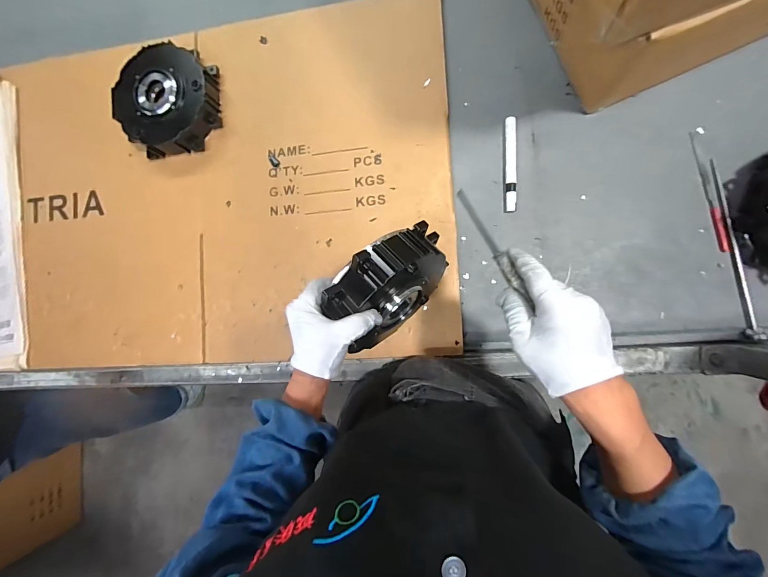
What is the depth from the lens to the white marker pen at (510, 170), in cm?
54.0
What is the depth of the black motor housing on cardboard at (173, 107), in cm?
60.7
